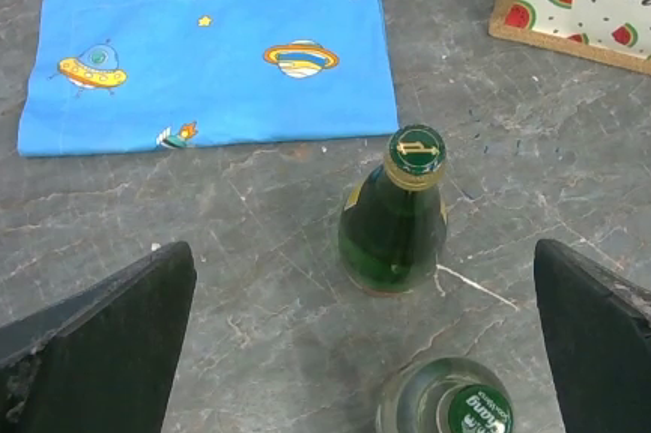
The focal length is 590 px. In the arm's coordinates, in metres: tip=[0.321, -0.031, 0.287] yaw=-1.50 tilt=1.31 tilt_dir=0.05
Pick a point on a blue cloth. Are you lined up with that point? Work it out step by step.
Blue cloth: pixel (221, 50)
Going straight down, the gripper lands at: (342, 371)
Error right in the picture ≈ -0.101 m
Error up in the picture ≈ 0.248 m
Picture right, in the arm's axes = (cos(yaw), sin(yaw)) = (cos(-1.50), sin(-1.50)) = (0.071, -0.997)
Picture up, in the arm's axes = (-sin(yaw), cos(yaw)) = (0.997, 0.071)
Move = error right × picture right + error up × picture up = -0.101 × (0.071, -0.997) + 0.248 × (0.997, 0.071) = (0.240, 0.118) m
Goal = tip + move = (0.321, -0.031) + (0.240, 0.118) = (0.561, 0.087) m
Length of the move = √(0.240² + 0.118²) = 0.267 m
Lined up (within 0.02 m)? 0.267 ≥ 0.02, so no
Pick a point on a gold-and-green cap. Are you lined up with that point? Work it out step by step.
Gold-and-green cap: pixel (415, 148)
Going straight down, the gripper lands at: (342, 371)
Error right in the picture ≈ 0.028 m
Error up in the picture ≈ 0.073 m
Picture right, in the arm's axes = (cos(yaw), sin(yaw)) = (cos(-1.50), sin(-1.50)) = (0.071, -0.997)
Picture up, in the arm's axes = (-sin(yaw), cos(yaw)) = (0.997, 0.071)
Move = error right × picture right + error up × picture up = 0.028 × (0.071, -0.997) + 0.073 × (0.997, 0.071) = (0.075, -0.023) m
Goal = tip + move = (0.321, -0.031) + (0.075, -0.023) = (0.396, -0.054) m
Length of the move = √(0.075² + (-0.023)²) = 0.078 m
Lined up (within 0.02 m)? 0.078 ≥ 0.02, so no
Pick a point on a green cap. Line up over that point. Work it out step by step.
Green cap: pixel (478, 411)
Going straight down, the gripper lands at: (342, 371)
Error right in the picture ≈ 0.052 m
Error up in the picture ≈ -0.034 m
Picture right, in the arm's axes = (cos(yaw), sin(yaw)) = (cos(-1.50), sin(-1.50)) = (0.071, -0.997)
Picture up, in the arm's axes = (-sin(yaw), cos(yaw)) = (0.997, 0.071)
Move = error right × picture right + error up × picture up = 0.052 × (0.071, -0.997) + (-0.034) × (0.997, 0.071) = (-0.030, -0.054) m
Goal = tip + move = (0.321, -0.031) + (-0.030, -0.054) = (0.291, -0.085) m
Length of the move = √((-0.030)² + (-0.054)²) = 0.062 m
Lined up already (within 0.02 m)? 0.062 ≥ 0.02, so no
